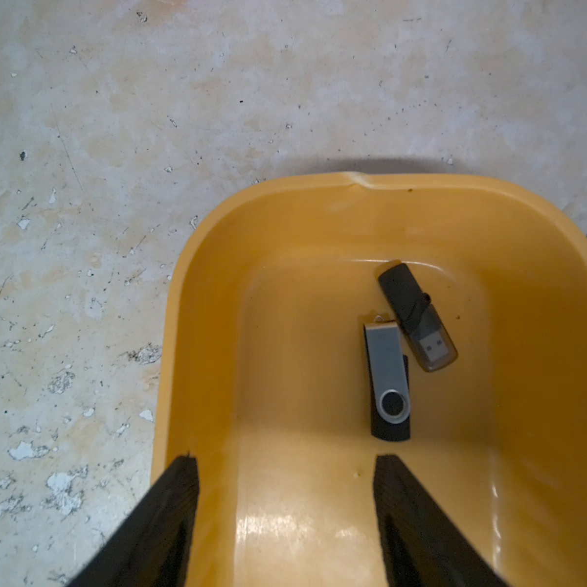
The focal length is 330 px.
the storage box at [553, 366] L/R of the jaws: right
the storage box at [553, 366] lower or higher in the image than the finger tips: higher
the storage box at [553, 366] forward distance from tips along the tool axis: 4.7 cm
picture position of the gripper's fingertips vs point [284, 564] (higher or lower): higher
